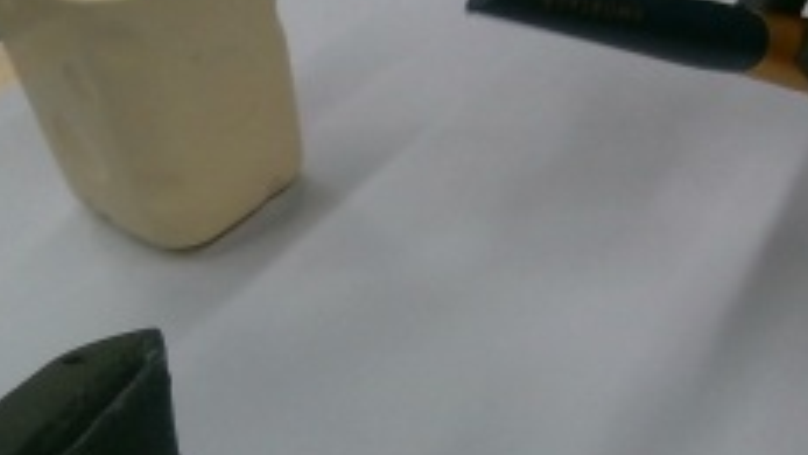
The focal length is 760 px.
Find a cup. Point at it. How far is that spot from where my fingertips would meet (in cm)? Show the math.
Where the fingertips would meet: at (509, 359), depth: about 11.4 cm
Cup: at (148, 57), depth: about 24.5 cm
Forward = object depth - fingertip depth = 24.5 - 11.4 = 13.1 cm
Right of the fingertips: about -10.6 cm
Down from the fingertips: about -8.9 cm
Straight-line distance = sqrt(forward^2 + right^2 + down^2) = sqrt(13.1^2 + (-10.6)^2 + (-8.9)^2) = 19.1 cm
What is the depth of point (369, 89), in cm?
39.9
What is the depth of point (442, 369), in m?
0.266
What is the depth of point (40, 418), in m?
0.070
